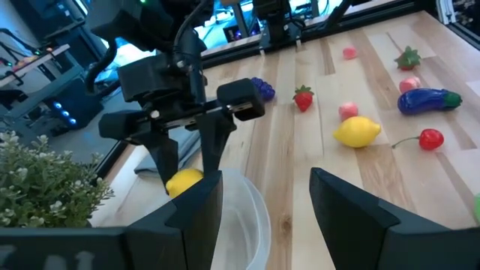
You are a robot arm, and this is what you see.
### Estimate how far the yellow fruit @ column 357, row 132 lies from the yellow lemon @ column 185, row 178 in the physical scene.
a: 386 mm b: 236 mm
b: 236 mm

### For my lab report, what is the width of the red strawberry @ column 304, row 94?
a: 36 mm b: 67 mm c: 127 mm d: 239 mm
a: 36 mm

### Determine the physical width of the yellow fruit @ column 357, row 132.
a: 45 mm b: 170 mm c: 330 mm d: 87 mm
a: 45 mm

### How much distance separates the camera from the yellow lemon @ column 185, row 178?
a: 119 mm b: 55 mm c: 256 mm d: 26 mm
c: 256 mm

